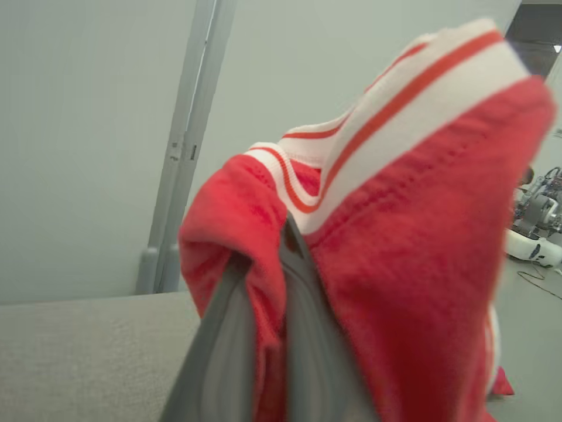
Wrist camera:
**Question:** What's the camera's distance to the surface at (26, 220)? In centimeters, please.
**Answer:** 44.7

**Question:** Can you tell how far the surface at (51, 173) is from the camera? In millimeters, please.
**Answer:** 443

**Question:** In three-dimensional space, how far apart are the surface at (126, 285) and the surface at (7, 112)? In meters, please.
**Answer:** 0.400

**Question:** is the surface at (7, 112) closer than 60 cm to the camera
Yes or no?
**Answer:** yes

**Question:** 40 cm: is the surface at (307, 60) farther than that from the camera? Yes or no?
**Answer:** yes

